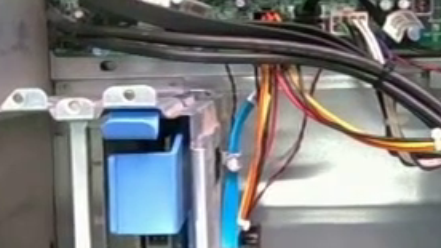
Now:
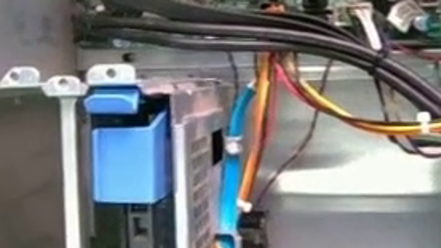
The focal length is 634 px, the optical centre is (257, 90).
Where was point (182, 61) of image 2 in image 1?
[164, 70]
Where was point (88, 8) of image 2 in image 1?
[65, 14]
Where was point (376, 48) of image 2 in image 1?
[380, 61]
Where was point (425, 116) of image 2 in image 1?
[439, 132]
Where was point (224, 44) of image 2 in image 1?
[223, 56]
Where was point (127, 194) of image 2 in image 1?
[147, 225]
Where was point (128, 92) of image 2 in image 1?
[148, 115]
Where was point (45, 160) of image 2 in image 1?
[22, 178]
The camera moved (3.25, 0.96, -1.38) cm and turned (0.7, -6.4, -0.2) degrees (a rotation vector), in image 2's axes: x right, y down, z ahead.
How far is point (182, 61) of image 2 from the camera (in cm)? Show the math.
In image 1: (164, 70)
Lens distortion: small
Corrected for the turn = (164, 70) rotated by (-0.7, 6.4, 0.2) degrees = (236, 78)
Parallax in x = 236 - 182 = 54 px
Pixels from centre = 236 - 257 = -21 px
Depth = (focal length * move right - pixels from centre * move ahead) / parallax = (634 * 3.25 - (-21) * (-1.38)) / 54 = (2060.5 - 28.98) / 54 = 2031.52 / 54 = 37.6 cm
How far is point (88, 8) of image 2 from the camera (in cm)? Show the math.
In image 1: (65, 14)
Lens distortion: small
Corrected for the turn = (65, 14) rotated by (-0.7, 6.4, 0.2) degrees = (141, 23)
Parallax in x = 141 - 88 = 53 px
Pixels from centre = 141 - 257 = -116 px
Depth = (focal length * move right - pixels from centre * move ahead) / parallax = (634 * 3.25 - (-116) * (-1.38)) / 53 = (2060.5 - 160.08) / 53 = 1900.42 / 53 = 35.9 cm
